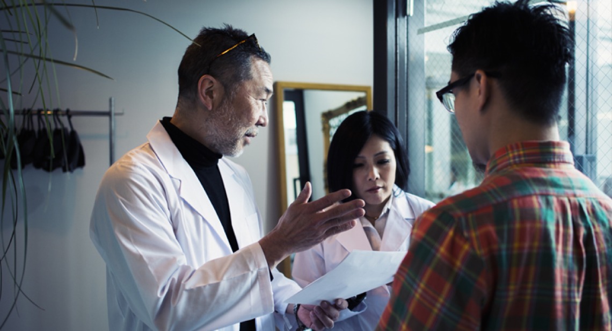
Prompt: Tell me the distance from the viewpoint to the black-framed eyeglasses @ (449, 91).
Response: 1.318 m

